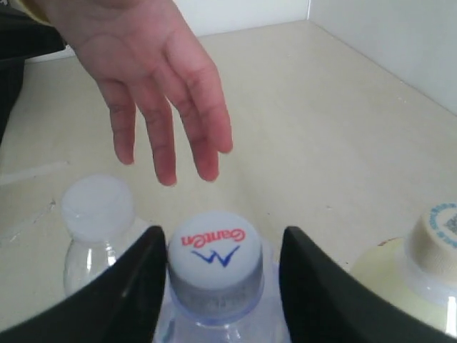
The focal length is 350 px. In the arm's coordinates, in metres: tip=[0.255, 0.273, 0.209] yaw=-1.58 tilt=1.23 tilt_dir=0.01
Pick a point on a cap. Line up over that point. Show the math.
Cap: pixel (215, 261)
Spot straight below the gripper: (225, 250)
Gap right in the picture ≈ -0.004 m
Gap up in the picture ≈ -0.007 m
Picture right, in the arm's axes = (cos(yaw), sin(yaw)) = (cos(-1.58), sin(-1.58)) = (-0.009, -1.000)
Picture up, in the arm's axes = (-sin(yaw), cos(yaw)) = (1.000, -0.009)
Move = gap right × picture right + gap up × picture up = -0.004 × (-0.009, -1.000) + (-0.007) × (1.000, -0.009) = (-0.007, 0.004) m
Target = tip + move = (0.255, 0.273) + (-0.007, 0.004) = (0.248, 0.277) m
Distance to move = √((-0.007)² + 0.004²) = 0.008 m
Already lined up (within 0.02 m)? 0.008 < 0.02, so yes
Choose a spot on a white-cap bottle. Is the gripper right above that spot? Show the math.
White-cap bottle: pixel (96, 207)
Spot straight below the gripper: (225, 250)
Gap right in the picture ≈ -0.062 m
Gap up in the picture ≈ 0.041 m
Picture right, in the arm's axes = (cos(yaw), sin(yaw)) = (cos(-1.58), sin(-1.58)) = (-0.009, -1.000)
Picture up, in the arm's axes = (-sin(yaw), cos(yaw)) = (1.000, -0.009)
Move = gap right × picture right + gap up × picture up = -0.062 × (-0.009, -1.000) + 0.041 × (1.000, -0.009) = (0.042, 0.062) m
Target = tip + move = (0.255, 0.273) + (0.042, 0.062) = (0.297, 0.335) m
Distance to move = √(0.042² + 0.062²) = 0.075 m
Lined up (within 0.02 m)? 0.075 ≥ 0.02, so no
